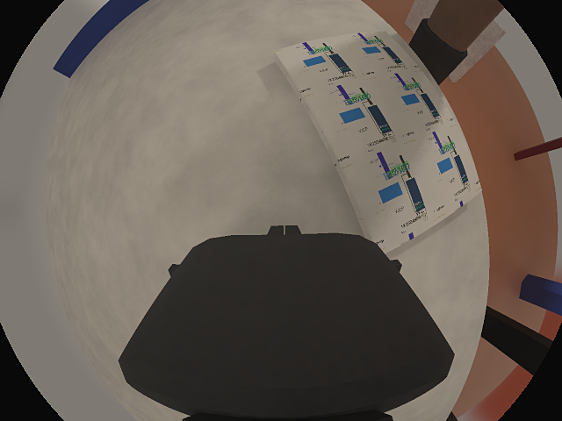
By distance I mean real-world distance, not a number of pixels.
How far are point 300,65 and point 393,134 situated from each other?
105 mm

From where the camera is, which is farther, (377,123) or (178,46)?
(178,46)

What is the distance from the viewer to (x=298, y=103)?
15.5 cm

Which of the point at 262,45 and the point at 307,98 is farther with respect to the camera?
the point at 262,45

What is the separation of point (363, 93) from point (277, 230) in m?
0.138

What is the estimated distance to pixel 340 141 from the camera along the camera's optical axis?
5.27 inches

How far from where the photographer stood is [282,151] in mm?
156

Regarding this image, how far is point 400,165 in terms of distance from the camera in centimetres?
12.7

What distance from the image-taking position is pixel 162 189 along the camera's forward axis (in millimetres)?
170

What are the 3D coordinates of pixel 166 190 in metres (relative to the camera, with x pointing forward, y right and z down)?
(0.170, -0.119, -0.020)

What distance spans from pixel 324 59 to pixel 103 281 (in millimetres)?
415

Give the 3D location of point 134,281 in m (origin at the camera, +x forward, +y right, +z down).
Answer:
(0.175, -0.185, 0.089)

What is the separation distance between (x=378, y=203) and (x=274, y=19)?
270 millimetres

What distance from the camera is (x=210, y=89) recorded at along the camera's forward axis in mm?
167

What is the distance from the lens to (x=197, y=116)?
0.550 ft

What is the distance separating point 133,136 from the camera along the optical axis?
0.591ft

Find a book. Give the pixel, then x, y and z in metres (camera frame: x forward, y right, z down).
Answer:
(383, 132), at (0.130, 0.084, -0.064)

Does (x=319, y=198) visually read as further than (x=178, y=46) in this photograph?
No
